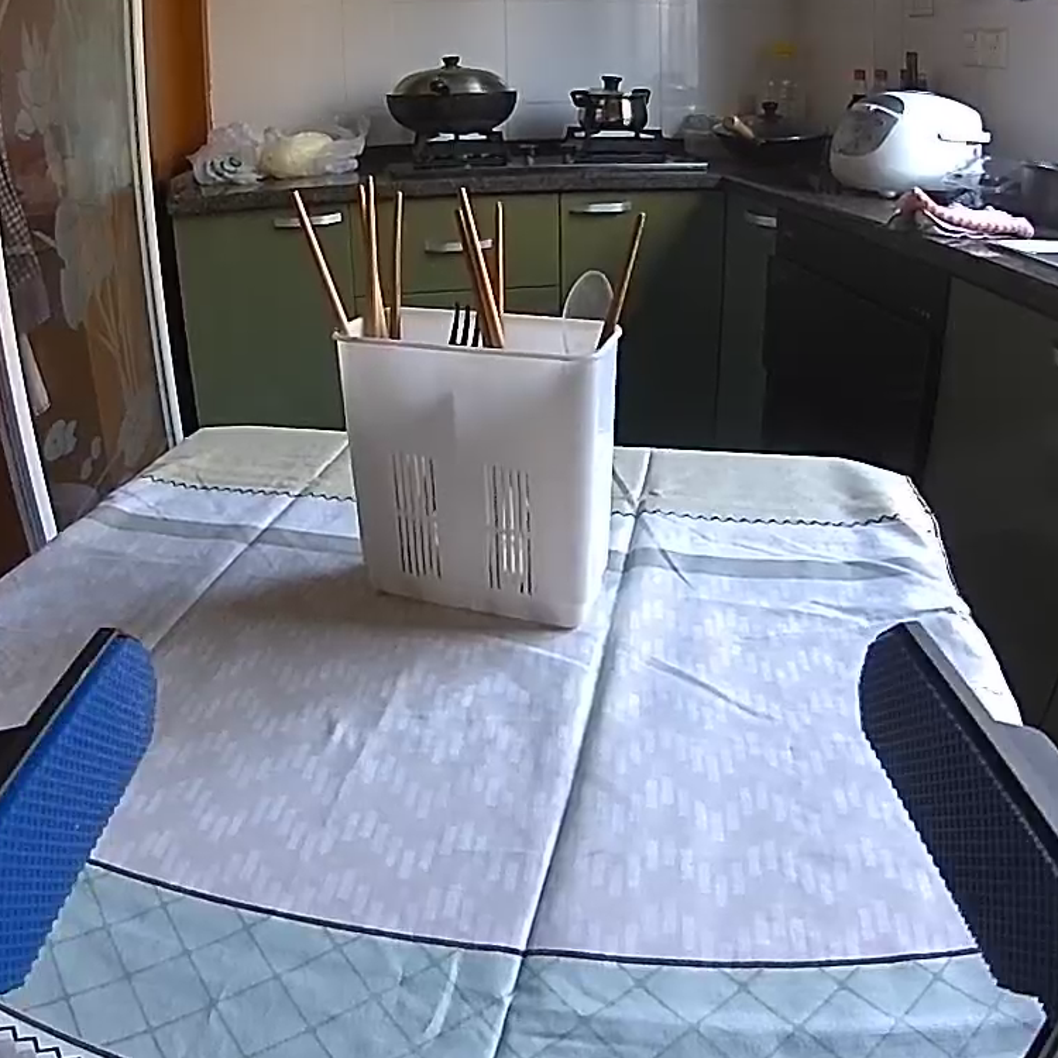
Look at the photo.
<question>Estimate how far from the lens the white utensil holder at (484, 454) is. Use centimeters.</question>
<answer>I'd estimate 44.3 centimeters.</answer>
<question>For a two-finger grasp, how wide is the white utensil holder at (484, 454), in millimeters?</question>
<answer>About 143 millimeters.</answer>
